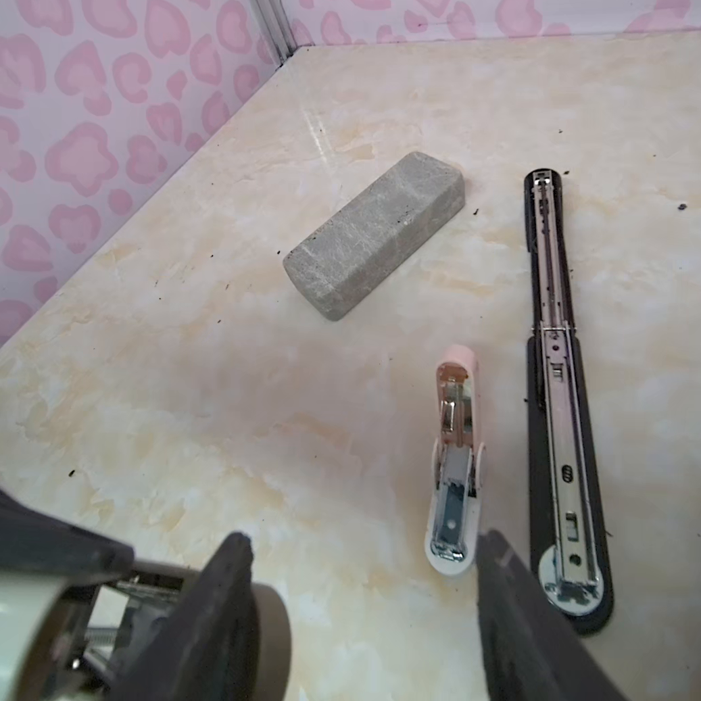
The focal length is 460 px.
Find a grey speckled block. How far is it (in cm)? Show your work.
Pixel: (412, 200)
Edge pixels: (303, 295), (449, 165)
Size in pixels = sqrt((449 - 303)**2 + (295 - 165)**2) = 195 px
Physical size ~ 16.2 cm
Distance = focal length * physical size / size in pixels = 460 * 16.2 / 195 = 38.2 cm
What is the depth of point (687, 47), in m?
0.438
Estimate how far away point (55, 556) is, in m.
0.076
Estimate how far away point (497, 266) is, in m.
0.354
